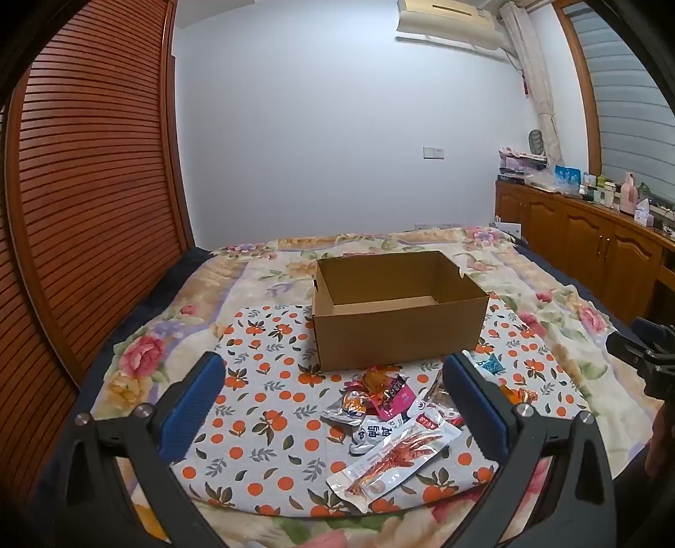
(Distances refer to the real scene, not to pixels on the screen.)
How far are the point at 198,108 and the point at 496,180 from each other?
248.5cm

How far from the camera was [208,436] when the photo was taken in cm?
30.9

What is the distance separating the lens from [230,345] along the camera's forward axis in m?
0.518

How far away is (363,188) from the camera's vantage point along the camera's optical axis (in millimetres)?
1829

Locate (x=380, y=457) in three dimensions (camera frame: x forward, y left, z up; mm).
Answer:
(268, -57, -223)

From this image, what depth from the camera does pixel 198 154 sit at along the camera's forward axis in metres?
1.641

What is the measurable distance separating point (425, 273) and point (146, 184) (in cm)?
93.6

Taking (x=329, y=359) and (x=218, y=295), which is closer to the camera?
(x=329, y=359)

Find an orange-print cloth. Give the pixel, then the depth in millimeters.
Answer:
[262,405], 375 millimeters

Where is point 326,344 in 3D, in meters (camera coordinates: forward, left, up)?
(0.410, 0.014, -0.104)

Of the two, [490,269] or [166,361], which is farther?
[490,269]

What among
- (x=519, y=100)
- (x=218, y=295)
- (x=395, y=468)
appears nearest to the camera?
(x=395, y=468)

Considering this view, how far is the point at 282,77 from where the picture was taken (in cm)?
143.9

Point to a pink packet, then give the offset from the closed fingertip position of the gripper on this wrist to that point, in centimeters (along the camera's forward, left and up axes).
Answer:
[395,396], offset (22.3, -9.0, -14.0)

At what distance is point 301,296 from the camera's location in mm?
751

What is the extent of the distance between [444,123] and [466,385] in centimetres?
211.7

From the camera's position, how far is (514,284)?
69.5 centimetres

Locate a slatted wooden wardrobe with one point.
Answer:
(85,202)

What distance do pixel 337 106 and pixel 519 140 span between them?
1588mm

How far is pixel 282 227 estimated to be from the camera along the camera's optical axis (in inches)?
76.30
